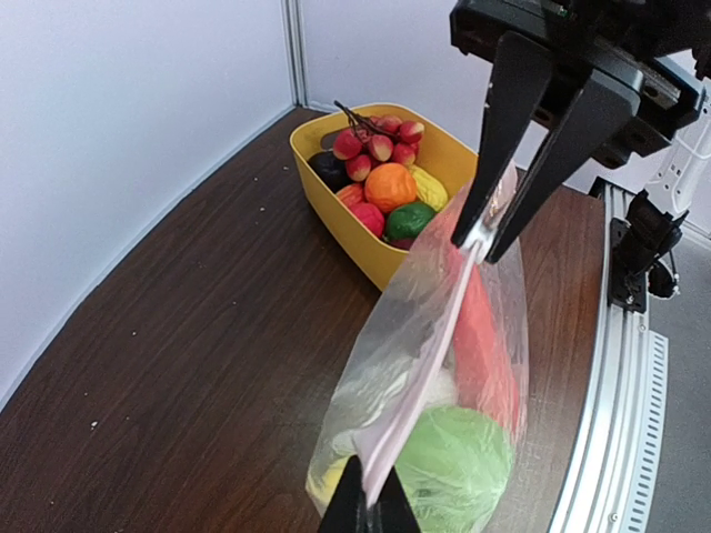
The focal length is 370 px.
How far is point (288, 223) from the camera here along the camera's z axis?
56.6cm

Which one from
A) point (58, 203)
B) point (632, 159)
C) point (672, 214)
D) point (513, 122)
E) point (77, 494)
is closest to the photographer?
point (513, 122)

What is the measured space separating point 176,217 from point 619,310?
2.394 feet

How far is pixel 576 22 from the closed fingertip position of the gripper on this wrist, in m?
0.158

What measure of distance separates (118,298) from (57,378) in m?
0.157

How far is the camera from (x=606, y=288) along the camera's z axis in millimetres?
490

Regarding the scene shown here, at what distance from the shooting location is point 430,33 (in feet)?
1.951

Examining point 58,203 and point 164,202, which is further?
point 164,202

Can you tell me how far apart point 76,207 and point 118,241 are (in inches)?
4.26

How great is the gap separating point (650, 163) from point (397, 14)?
57.4cm

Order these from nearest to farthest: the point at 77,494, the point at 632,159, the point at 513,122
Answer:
the point at 513,122 < the point at 77,494 < the point at 632,159

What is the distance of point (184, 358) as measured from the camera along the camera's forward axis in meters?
0.428

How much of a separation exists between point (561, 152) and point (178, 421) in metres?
0.444

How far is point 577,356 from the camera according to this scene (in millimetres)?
425

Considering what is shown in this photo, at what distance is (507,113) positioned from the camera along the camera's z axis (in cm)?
11.2

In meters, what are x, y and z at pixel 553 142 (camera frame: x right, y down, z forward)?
(0.063, -0.045, 0.108)

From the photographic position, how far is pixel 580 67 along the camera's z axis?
99 mm

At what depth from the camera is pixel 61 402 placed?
377 millimetres

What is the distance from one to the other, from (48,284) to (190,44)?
460 millimetres

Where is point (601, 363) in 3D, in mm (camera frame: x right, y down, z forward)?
(312, 113, 417)

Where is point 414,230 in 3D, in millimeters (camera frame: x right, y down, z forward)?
(66, -62, 481)

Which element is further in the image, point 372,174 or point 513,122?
point 372,174

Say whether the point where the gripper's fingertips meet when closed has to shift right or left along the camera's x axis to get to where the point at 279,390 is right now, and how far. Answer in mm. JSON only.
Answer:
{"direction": "left", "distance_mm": 98}

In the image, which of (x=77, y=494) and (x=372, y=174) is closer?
(x=77, y=494)

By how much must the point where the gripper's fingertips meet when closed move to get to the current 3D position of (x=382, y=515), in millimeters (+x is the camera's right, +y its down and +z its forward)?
(3, -5, -29)

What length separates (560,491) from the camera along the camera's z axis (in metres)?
0.326

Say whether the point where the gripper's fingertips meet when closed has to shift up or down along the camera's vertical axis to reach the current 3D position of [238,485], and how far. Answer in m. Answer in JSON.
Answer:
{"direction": "down", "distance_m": 0.167}
